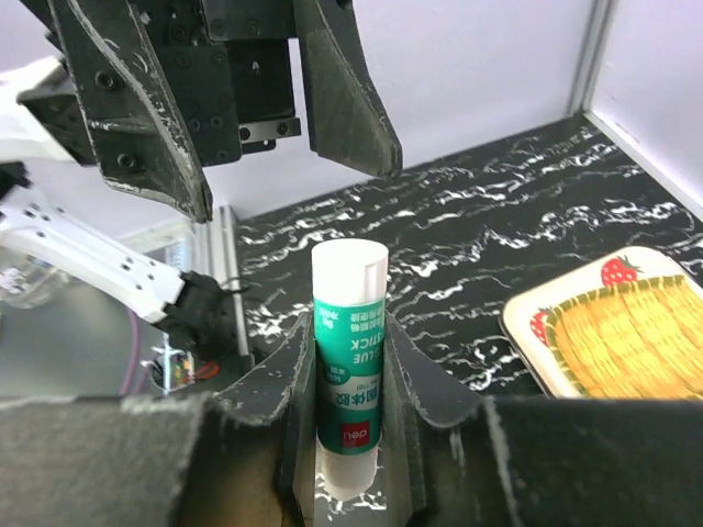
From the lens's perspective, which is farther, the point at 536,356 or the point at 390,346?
the point at 536,356

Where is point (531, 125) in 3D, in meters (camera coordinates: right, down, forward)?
(0.343, -0.279, 0.836)

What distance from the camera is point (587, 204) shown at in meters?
0.69

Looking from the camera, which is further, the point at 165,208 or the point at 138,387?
the point at 165,208

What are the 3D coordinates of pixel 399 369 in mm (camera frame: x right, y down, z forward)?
(10, 23, 98)

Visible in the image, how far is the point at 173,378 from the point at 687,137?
0.86 m

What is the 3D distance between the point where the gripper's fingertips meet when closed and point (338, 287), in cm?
4.6

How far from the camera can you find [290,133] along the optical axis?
21.9 centimetres

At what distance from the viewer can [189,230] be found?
81.6 centimetres

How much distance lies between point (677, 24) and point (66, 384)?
41.45 inches

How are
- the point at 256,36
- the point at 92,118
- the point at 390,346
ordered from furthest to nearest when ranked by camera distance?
the point at 256,36 > the point at 92,118 > the point at 390,346

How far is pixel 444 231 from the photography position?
71.2 cm

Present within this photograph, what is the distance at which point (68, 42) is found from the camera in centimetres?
14.8

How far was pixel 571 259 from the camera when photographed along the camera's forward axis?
0.64m

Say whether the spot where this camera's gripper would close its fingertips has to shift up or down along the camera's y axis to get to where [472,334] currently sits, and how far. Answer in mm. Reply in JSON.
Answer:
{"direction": "down", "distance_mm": 72}

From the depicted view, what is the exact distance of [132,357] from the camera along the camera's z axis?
665 mm

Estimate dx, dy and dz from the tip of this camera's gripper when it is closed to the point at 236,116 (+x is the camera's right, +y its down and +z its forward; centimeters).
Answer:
(-5.2, -8.8, 4.6)

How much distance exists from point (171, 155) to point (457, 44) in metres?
0.71

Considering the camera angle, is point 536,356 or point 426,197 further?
point 426,197

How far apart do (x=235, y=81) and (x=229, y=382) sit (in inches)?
6.27

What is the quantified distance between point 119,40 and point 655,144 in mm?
836

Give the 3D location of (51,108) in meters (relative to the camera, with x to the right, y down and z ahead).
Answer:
(-0.192, -0.101, 0.267)

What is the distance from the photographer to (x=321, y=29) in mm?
169

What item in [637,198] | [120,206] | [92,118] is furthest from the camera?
[120,206]

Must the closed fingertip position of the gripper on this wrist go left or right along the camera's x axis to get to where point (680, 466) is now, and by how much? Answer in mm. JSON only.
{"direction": "right", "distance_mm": 25}

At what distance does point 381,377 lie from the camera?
4.81 inches

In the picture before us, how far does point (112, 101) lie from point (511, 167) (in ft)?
2.39
